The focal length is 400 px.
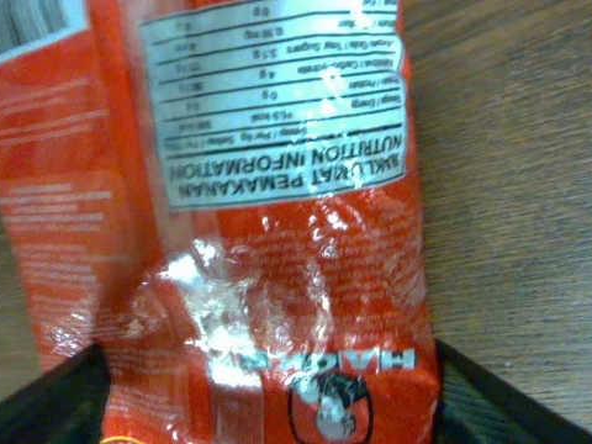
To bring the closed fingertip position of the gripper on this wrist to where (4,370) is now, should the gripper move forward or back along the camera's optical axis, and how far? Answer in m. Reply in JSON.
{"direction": "forward", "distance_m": 0.070}

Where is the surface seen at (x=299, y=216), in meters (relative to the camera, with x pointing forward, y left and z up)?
(0.065, 0.000, 0.001)

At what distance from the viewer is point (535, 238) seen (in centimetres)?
8.3

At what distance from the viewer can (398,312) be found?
7.4cm

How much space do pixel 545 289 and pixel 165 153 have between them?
0.261ft

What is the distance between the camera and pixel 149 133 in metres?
0.065

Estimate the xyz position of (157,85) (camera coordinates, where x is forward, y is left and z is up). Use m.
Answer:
(0.063, 0.022, 0.022)

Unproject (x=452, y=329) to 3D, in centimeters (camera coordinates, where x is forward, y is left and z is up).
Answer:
(9.4, -3.6, -2.5)

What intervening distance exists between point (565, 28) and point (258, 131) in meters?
0.057

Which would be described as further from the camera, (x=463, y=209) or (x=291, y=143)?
(x=463, y=209)

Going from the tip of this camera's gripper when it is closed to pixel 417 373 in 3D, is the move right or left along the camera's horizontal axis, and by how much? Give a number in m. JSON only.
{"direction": "right", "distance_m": 0.031}

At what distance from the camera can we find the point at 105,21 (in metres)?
0.064

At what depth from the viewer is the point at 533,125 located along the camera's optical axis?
0.078 meters

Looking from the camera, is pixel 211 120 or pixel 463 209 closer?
pixel 211 120

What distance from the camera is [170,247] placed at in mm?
70

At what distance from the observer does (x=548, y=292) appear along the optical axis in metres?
0.085

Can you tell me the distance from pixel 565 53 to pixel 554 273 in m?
0.042

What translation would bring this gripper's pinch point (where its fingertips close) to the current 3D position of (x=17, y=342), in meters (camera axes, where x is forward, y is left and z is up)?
(0.060, 0.106, -0.016)

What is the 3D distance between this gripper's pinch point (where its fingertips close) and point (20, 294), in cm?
11.1

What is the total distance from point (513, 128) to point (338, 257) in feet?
0.142

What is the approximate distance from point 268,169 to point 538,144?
5.3 cm

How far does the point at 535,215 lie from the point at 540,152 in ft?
0.041

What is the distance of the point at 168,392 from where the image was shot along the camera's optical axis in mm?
81

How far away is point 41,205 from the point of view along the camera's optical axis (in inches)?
3.00
